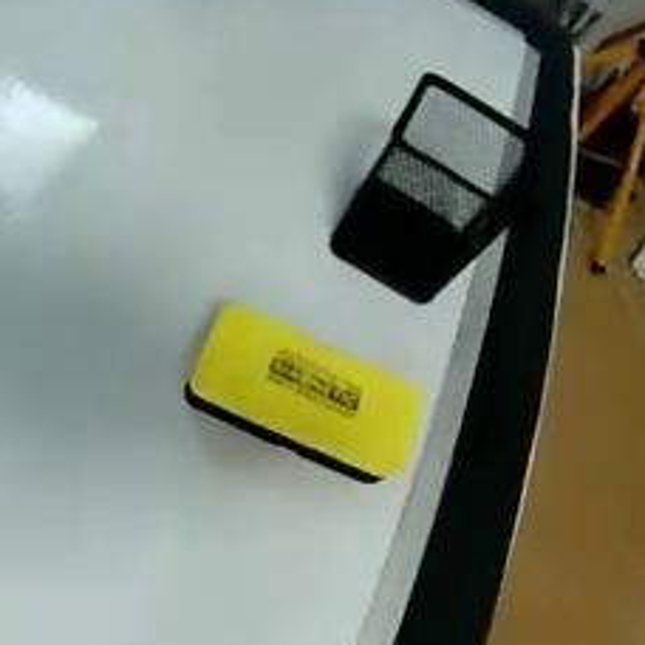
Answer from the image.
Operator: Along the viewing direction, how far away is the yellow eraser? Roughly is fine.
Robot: 275 millimeters
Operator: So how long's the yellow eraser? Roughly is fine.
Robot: 111 millimeters
